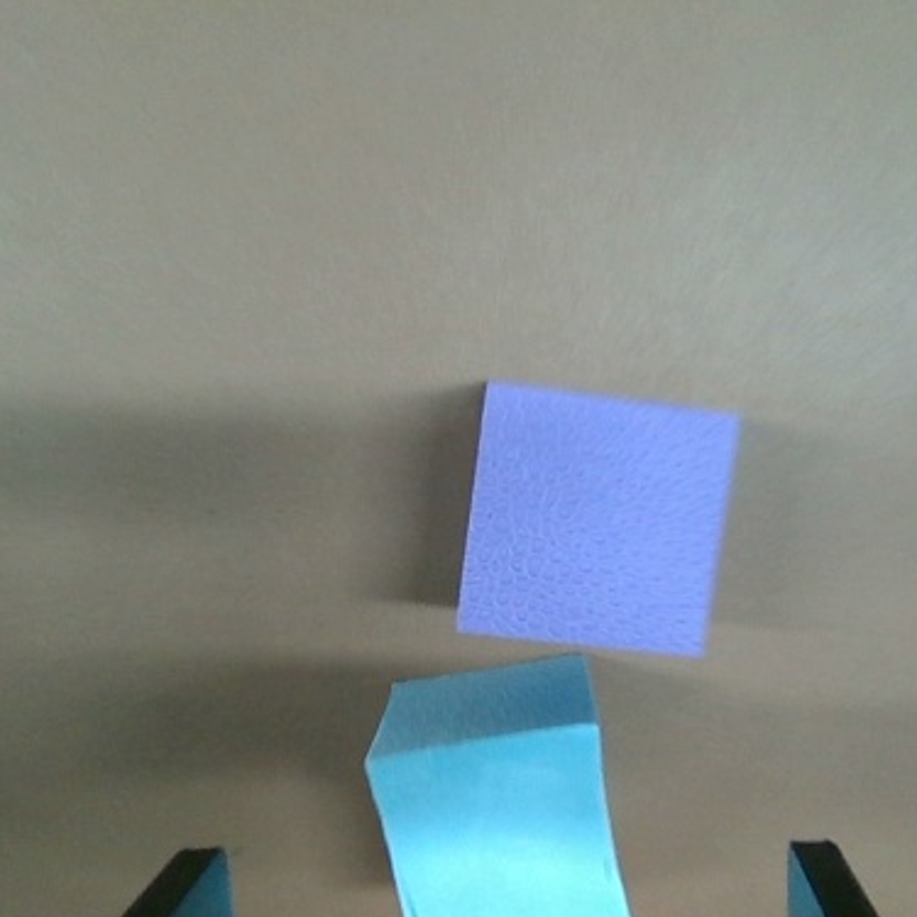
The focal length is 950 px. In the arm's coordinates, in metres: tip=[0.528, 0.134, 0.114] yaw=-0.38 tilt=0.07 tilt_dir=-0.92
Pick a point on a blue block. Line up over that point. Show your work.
Blue block: pixel (482, 761)
Going straight down, the gripper lands at: (509, 743)
Error right in the image ≈ -0.006 m
Error up in the image ≈ -0.004 m
Image right, in the arm's axes = (cos(yaw), sin(yaw)) = (cos(-0.38), sin(-0.38)) = (0.929, -0.371)
Image up, in the arm's axes = (-sin(yaw), cos(yaw)) = (0.371, 0.929)
Move = error right × image right + error up × image up = -0.006 × (0.929, -0.371) + (-0.004) × (0.371, 0.929) = (-0.007, -0.001) m
Target = tip + move = (0.528, 0.134) + (-0.007, -0.001) = (0.521, 0.133) m
Length of the move = √((-0.007)² + (-0.001)²) = 0.007 m
Lined up before the move (within 0.02 m)? 0.007 < 0.02, so yes
